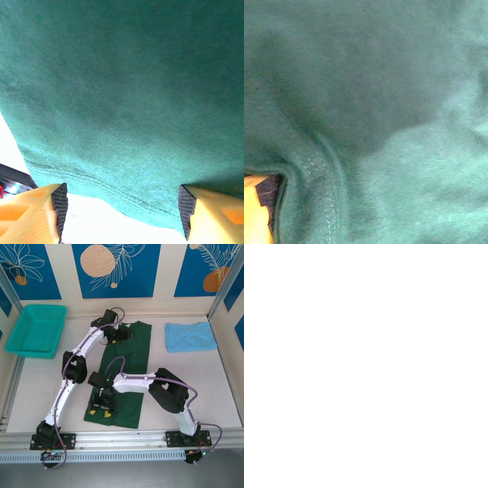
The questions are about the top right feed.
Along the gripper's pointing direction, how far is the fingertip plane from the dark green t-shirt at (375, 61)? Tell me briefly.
1.3 inches forward.
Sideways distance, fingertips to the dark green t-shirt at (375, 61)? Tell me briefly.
Roughly 0.3 inches to the left.
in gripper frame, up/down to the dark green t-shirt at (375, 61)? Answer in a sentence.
I'd say 1.4 inches up.
